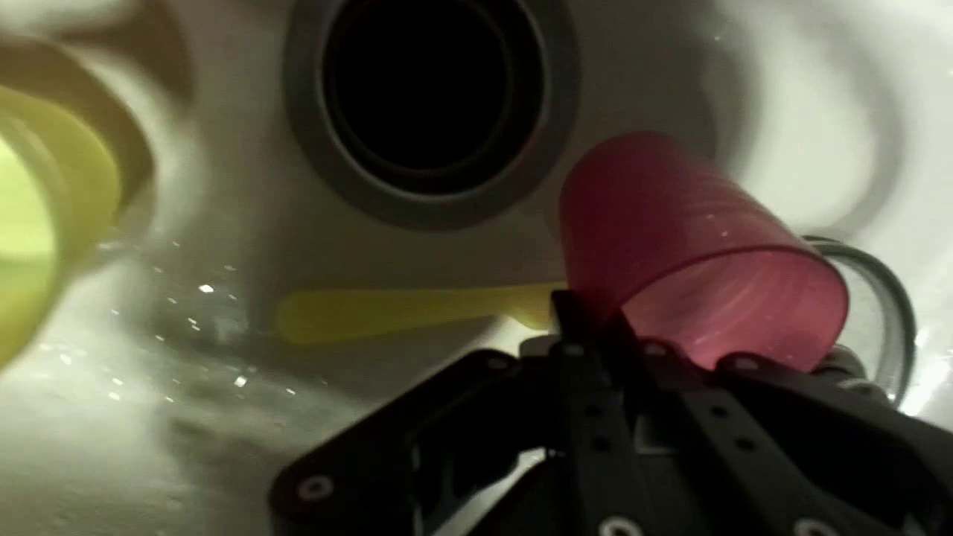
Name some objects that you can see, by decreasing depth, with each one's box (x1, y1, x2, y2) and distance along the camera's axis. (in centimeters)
metal ring: [803, 236, 917, 407], 29.6 cm
yellow plastic utensil: [276, 283, 564, 345], 21.9 cm
metal sink drain: [284, 0, 579, 229], 21.6 cm

